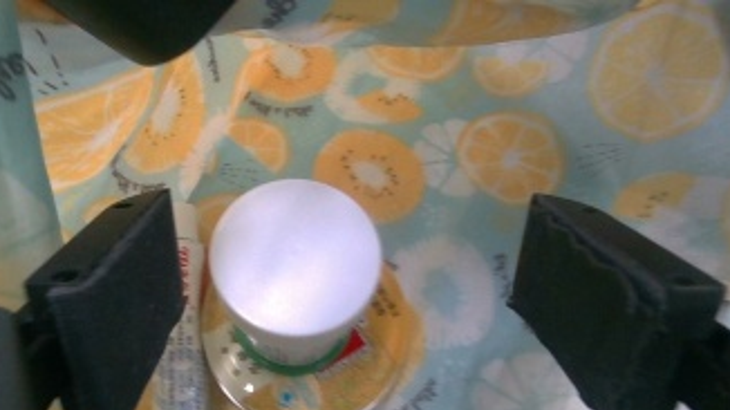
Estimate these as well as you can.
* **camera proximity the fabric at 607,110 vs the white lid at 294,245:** The white lid
